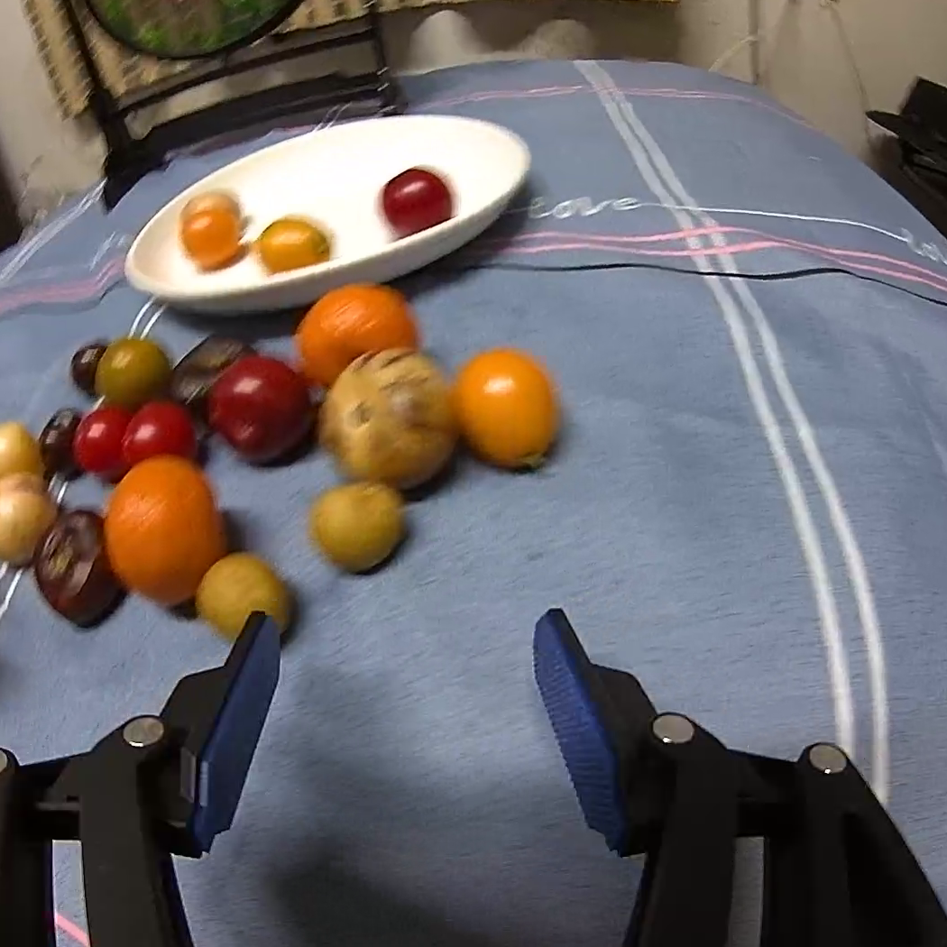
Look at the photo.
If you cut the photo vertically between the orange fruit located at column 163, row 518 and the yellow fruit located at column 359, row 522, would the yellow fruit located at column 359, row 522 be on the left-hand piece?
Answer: No
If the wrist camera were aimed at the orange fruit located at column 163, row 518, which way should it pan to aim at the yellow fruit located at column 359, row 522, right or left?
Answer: Right
